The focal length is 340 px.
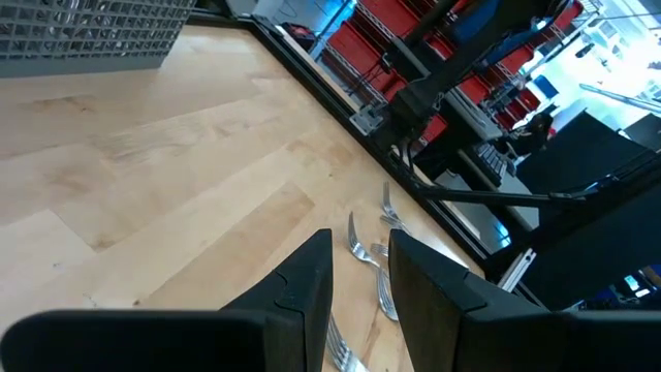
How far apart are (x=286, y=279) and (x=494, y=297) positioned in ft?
0.136

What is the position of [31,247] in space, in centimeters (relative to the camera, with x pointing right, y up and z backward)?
(-19.6, -3.8, -21.5)

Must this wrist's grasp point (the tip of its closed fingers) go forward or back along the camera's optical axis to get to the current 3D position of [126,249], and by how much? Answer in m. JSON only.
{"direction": "forward", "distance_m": 0.144}

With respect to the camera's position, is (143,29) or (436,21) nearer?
(143,29)

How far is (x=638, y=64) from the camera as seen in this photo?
3.524m

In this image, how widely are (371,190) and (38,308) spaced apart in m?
0.475

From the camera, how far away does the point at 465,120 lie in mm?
1027

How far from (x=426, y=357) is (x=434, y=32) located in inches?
47.93

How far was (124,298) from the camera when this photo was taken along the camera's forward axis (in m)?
0.232

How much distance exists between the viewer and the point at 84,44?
1.017 feet

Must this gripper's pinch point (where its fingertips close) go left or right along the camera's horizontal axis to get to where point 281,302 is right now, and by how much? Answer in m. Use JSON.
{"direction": "left", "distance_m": 0.020}

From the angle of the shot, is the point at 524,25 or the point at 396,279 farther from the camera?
the point at 524,25

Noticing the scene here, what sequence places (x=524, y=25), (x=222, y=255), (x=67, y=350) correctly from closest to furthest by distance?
(x=67, y=350), (x=222, y=255), (x=524, y=25)

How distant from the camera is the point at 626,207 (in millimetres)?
585

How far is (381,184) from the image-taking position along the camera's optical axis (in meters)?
0.649

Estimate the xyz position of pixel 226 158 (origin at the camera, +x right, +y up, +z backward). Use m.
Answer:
(-0.126, 0.037, -0.396)

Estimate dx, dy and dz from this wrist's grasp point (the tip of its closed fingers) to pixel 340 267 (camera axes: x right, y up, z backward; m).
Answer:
(-0.002, -0.075, -0.299)

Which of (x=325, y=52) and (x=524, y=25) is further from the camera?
(x=325, y=52)

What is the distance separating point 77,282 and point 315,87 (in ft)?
1.845

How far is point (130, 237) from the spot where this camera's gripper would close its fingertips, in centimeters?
22.9

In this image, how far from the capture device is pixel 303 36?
7.959 feet

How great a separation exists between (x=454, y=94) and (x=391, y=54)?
0.261 meters

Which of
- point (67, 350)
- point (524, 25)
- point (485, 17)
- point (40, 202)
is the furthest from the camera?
point (485, 17)

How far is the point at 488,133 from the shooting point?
1.059 metres

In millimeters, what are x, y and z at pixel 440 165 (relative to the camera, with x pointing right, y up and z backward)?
(354, 78, -1107)

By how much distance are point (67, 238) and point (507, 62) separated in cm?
251.4

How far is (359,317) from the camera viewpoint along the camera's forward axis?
37.7 centimetres
